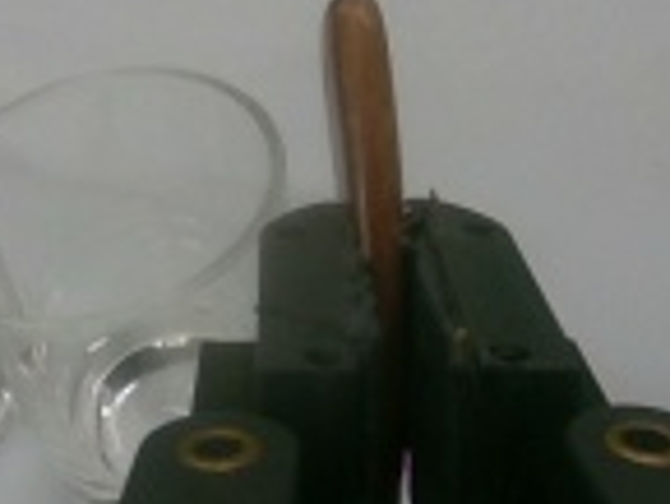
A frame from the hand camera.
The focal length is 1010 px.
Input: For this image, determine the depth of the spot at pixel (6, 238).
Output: 22.4 cm.
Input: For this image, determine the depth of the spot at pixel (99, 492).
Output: 22.3 cm.
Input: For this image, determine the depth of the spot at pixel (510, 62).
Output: 34.3 cm.
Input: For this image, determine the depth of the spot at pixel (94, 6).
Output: 39.3 cm.
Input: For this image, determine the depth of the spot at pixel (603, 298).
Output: 27.2 cm.
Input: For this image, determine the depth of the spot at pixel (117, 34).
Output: 37.8 cm.
